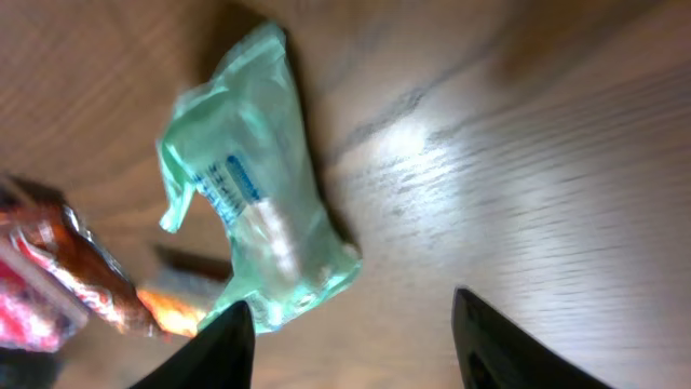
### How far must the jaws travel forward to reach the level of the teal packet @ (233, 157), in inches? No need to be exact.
2

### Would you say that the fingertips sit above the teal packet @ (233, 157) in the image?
no

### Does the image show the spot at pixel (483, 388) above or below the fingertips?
below

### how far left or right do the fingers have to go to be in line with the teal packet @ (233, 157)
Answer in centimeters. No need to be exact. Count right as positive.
-4

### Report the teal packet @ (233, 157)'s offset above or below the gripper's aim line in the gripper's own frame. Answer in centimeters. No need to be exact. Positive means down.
-3

